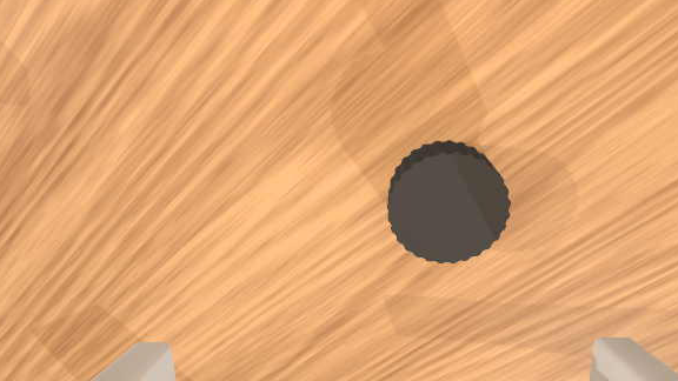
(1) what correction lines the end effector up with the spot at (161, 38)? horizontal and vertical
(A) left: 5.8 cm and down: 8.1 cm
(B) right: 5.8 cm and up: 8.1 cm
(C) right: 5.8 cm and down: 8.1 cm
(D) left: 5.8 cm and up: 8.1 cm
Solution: D
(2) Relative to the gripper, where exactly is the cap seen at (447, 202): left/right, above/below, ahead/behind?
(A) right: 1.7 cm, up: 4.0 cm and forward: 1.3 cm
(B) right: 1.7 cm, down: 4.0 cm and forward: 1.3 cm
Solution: A
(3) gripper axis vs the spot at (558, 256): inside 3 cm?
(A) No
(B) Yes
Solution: A
